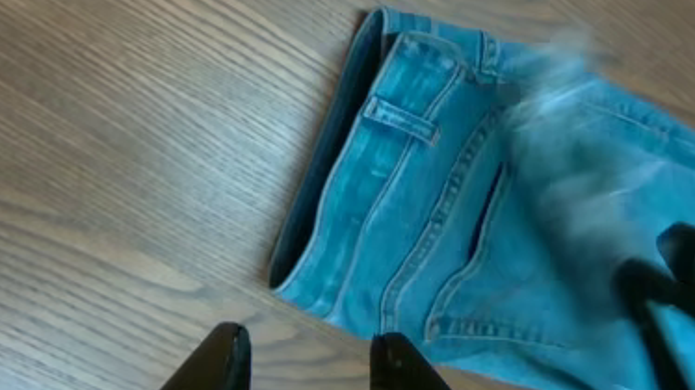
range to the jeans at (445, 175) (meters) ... 0.390
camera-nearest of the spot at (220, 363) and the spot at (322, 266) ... spot at (220, 363)
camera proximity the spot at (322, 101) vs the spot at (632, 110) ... spot at (322, 101)
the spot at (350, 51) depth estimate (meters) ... 0.385
